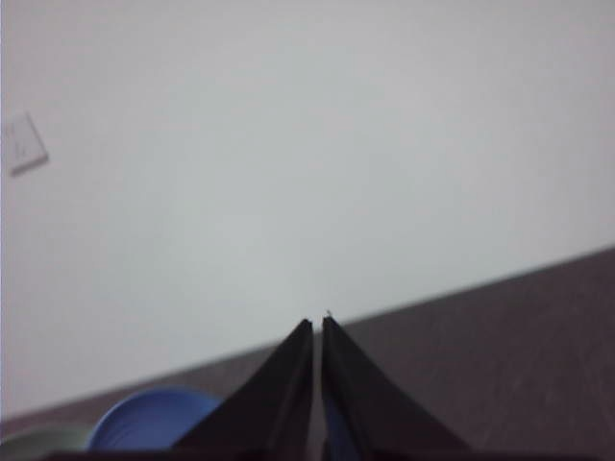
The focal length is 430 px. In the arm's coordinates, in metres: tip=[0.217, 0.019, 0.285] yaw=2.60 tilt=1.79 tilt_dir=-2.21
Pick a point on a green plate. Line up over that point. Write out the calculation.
Green plate: at (38, 439)
Going straight down, the gripper lands: below the picture
Offset right in the picture ≈ -0.321 m
Offset up in the picture ≈ 0.264 m
Picture right, in the arm's axes = (cos(yaw), sin(yaw)) = (cos(2.60), sin(2.60)) = (-0.857, 0.516)
Picture up, in the arm's axes = (-sin(yaw), cos(yaw)) = (-0.516, -0.857)
Move = offset right * picture right + offset up * picture up = -0.321 * (-0.857, 0.516) + 0.264 * (-0.516, -0.857) = (0.139, -0.392) m
New position = tip + move = (0.217, 0.019) + (0.139, -0.392) = (0.356, -0.373) m
Distance to move = sqrt(0.139^2 + (-0.392)^2) = 0.416 m
Lined up before the move (within 0.02 m)? 0.416 >= 0.02, so no
